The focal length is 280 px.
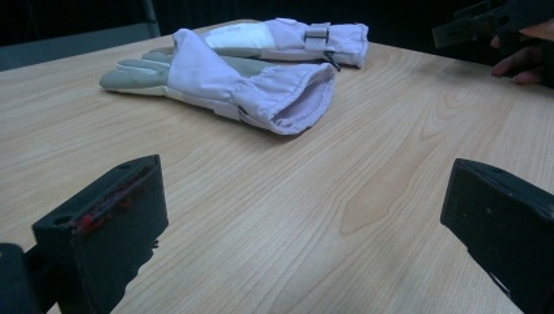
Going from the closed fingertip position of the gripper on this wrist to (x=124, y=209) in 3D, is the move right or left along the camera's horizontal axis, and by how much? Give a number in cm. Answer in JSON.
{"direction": "left", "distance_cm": 4.8}

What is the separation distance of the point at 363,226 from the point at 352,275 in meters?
0.033

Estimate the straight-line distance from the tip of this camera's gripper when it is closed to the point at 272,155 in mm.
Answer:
107

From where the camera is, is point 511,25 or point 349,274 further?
point 511,25

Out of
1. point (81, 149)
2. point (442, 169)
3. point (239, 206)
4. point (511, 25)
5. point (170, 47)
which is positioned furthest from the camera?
point (170, 47)

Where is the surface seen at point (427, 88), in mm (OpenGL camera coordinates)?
(169, 77, -317)

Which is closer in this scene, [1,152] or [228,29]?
[1,152]

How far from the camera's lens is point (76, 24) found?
1.268 m

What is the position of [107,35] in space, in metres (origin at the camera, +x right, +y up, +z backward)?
(-0.830, 0.594, -1.378)

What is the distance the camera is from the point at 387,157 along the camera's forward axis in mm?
216

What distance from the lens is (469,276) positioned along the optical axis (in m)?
0.137

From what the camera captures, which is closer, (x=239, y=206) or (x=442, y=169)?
(x=239, y=206)

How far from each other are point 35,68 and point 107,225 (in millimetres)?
447

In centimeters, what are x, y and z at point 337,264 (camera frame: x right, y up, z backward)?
(3.1, -5.4, -14.3)

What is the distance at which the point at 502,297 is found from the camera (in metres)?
0.130

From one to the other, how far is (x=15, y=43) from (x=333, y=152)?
151.8 centimetres

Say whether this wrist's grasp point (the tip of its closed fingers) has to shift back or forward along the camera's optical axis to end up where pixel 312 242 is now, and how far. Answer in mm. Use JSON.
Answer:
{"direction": "forward", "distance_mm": 41}

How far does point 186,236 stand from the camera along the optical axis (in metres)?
0.158

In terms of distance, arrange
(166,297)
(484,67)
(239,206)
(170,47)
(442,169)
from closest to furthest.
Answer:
(166,297) → (239,206) → (442,169) → (484,67) → (170,47)

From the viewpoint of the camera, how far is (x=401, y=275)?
0.138 metres

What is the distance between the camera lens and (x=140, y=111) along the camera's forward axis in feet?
0.909

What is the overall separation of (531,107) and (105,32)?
163.1 cm

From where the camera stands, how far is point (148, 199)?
82mm

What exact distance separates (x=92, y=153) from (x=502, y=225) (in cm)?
25.3

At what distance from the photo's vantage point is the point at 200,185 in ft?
0.631

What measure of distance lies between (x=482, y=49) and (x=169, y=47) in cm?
46.8

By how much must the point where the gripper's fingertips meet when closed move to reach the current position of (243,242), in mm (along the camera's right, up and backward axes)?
(-28, -39, -41)
